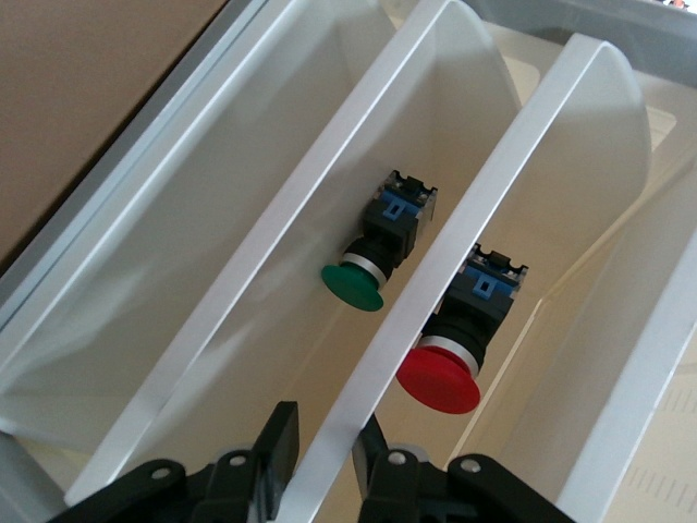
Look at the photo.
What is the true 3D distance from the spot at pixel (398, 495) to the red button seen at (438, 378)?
I get 9.8 cm.
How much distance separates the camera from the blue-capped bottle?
I don't see a blue-capped bottle.
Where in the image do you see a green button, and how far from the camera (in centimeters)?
(354, 286), 22.9 cm
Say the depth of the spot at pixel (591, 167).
21.6 cm.
